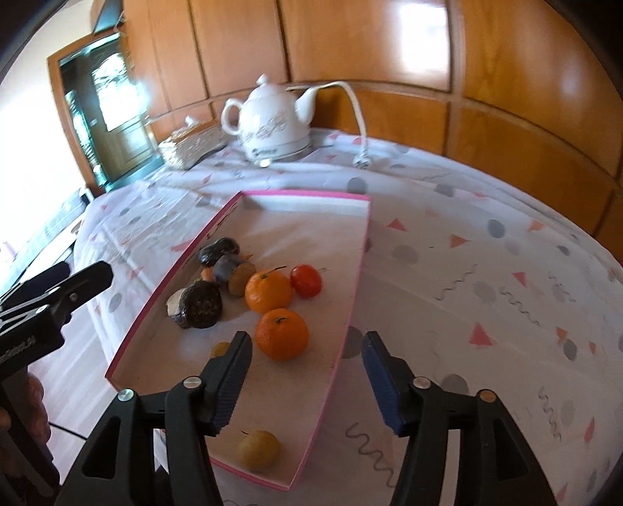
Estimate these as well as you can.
The span of the red tomato from edge to edge is 2.5 centimeters.
Between the white floral kettle seen at (271,130) and the pink tray, the nearer to the camera turns out to be the pink tray.
The camera is separated from the red tomato by 20.6 centimeters.
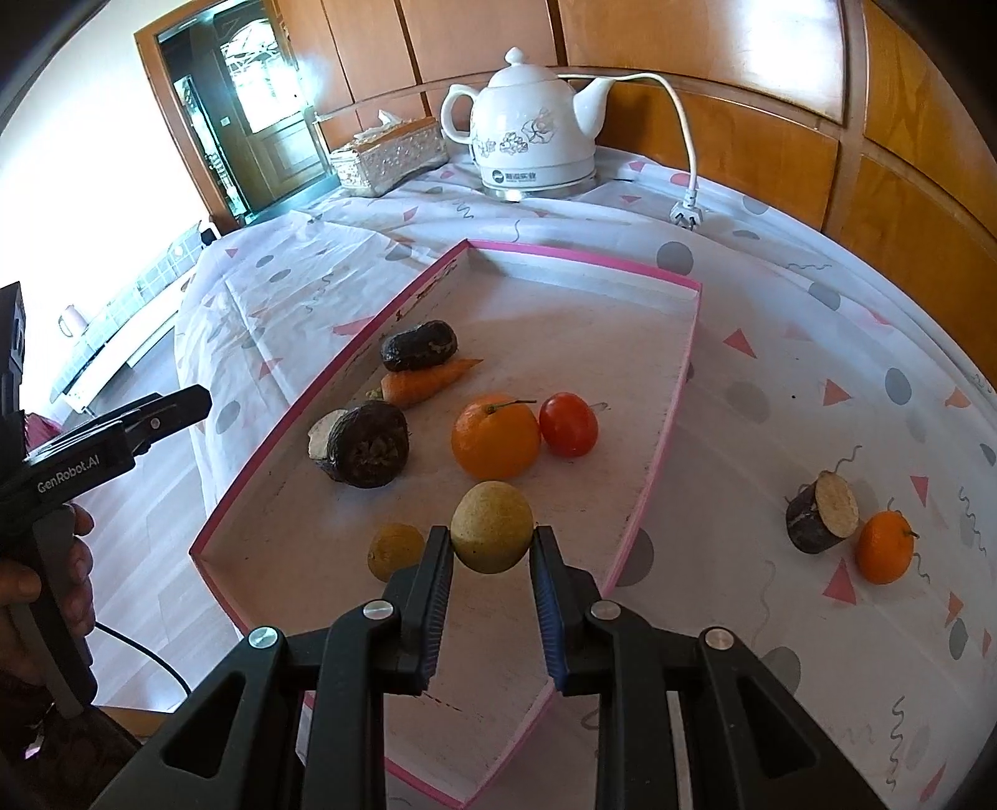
The span of the small yellow fruit seen at (493,518) from edge to edge is 2.4 centimeters.
Between the small orange seen at (496,434) and the carrot, the nearer to the camera turns out to be the small orange.
The camera is separated from the small yellow fruit seen at (493,518) by 10.8 centimeters.
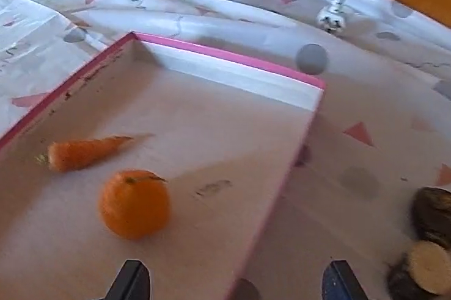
The span of the orange seen at (132,205) from edge to edge is 4.1 centimeters.
The camera is separated from the pink tray by 20.6 centimeters.
